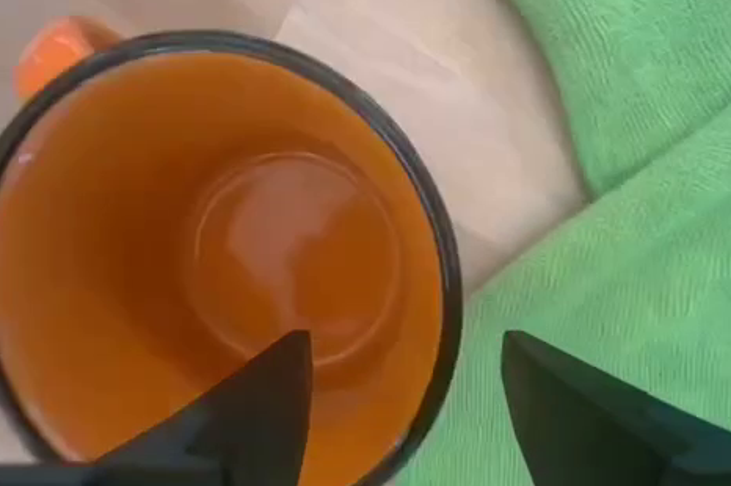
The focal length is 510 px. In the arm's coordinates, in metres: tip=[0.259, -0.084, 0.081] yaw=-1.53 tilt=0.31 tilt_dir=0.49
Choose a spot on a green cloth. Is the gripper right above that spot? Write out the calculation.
Green cloth: at (684, 195)
Going straight down, the gripper lands at: (427, 304)
Offset right in the image ≈ 0.091 m
Offset up in the image ≈ 0.041 m
Image right, in the arm's axes = (cos(yaw), sin(yaw)) = (cos(-1.53), sin(-1.53)) = (0.041, -0.999)
Image up, in the arm's axes = (-sin(yaw), cos(yaw)) = (0.999, 0.041)
Move = offset right * image right + offset up * image up = 0.091 * (0.041, -0.999) + 0.041 * (0.999, 0.041) = (0.045, -0.089) m
Goal = tip + move = (0.259, -0.084) + (0.045, -0.089) = (0.304, -0.173) m
Length of the move = sqrt(0.045^2 + (-0.089)^2) = 0.100 m
Lined up (within 0.02 m)? 0.100 >= 0.02, so no
